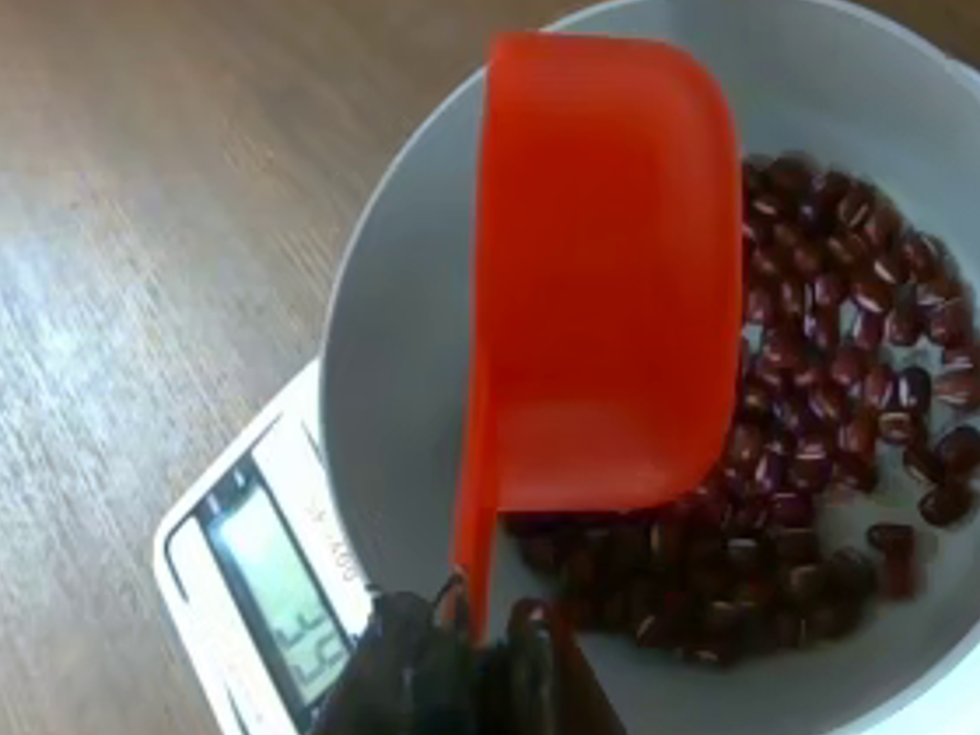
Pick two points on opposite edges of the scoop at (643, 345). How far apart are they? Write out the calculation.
Actual span ≈ 2.7 cm
Edge pixels: (474, 333), (736, 352)
Span in pixels = √((736 − 474)² + (352 − 333)²) = 263 px
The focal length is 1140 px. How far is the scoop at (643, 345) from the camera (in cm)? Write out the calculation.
Depth = focal length × actual span / span in pixels = 1140 × 2.7 / 263 = 11.7 cm
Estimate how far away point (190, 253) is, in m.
0.34
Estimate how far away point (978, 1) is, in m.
0.26
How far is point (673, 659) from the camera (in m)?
0.19
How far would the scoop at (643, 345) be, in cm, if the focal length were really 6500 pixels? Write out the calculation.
Depth = focal length × actual span / span in pixels = 6500 × 2.7 / 263 = 66.7 cm
